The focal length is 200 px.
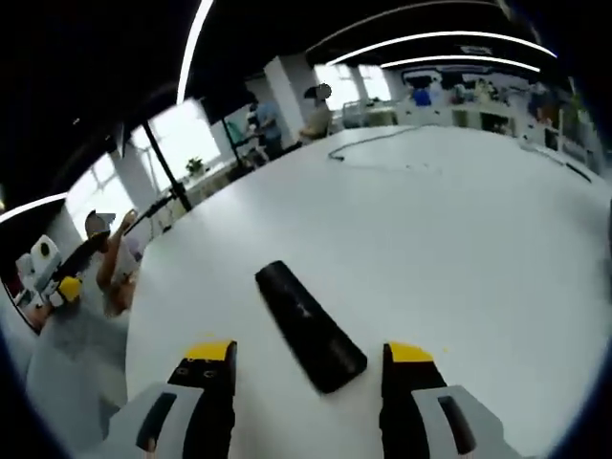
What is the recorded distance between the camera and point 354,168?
1.410 feet

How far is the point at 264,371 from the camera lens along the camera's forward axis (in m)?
0.14

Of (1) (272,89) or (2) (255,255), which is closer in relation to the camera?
(2) (255,255)

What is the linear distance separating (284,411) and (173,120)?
15.364 ft

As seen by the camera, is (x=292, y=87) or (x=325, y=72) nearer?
(x=292, y=87)

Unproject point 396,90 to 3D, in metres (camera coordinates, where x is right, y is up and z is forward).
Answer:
(2.186, 3.788, 3.477)

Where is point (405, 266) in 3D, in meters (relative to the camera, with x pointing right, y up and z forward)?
(0.094, -0.019, 0.175)

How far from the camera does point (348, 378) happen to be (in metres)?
0.10

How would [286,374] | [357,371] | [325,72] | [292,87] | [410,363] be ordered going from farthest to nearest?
[325,72]
[292,87]
[286,374]
[357,371]
[410,363]

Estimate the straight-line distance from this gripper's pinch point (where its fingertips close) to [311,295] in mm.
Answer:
46

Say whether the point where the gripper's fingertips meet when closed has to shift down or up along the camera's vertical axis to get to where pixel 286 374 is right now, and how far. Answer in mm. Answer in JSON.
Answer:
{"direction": "down", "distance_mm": 43}

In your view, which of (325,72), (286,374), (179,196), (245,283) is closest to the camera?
(286,374)

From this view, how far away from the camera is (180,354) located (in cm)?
17.2

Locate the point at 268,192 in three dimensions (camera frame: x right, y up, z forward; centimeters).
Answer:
(-9.7, 13.5, 49.4)

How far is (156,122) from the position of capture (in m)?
2.68

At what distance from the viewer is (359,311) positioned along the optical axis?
0.517 ft

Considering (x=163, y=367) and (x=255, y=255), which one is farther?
(x=255, y=255)

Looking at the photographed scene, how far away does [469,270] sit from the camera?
0.14m

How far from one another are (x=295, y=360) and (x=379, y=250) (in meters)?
0.14

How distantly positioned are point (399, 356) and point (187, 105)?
4.75m

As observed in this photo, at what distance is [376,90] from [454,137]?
4.98 m

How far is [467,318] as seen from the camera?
110 millimetres

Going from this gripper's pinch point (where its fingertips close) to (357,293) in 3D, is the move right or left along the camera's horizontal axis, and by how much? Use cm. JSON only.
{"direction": "right", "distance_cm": 3.4}

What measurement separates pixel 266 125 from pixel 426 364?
279.2 centimetres

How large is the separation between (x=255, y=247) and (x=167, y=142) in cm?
437.0

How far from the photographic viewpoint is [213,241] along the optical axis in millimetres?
374

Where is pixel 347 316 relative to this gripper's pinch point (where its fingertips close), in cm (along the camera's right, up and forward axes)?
(2.2, -0.2, 3.0)
